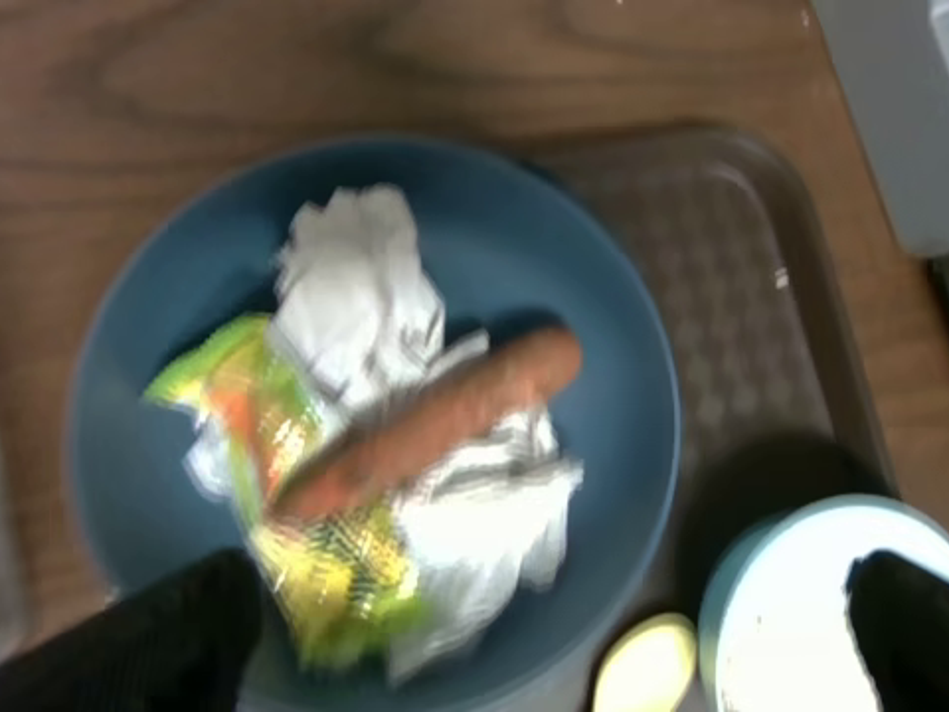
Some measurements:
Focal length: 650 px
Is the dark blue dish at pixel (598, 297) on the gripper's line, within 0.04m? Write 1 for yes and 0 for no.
1
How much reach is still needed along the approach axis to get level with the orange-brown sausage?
About 0.127m
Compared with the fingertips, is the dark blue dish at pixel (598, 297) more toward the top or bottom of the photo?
Top
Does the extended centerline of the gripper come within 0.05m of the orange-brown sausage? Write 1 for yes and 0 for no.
0
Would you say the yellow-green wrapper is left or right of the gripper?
Left
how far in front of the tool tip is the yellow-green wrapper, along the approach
About 0.097m
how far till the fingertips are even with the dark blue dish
About 0.160m
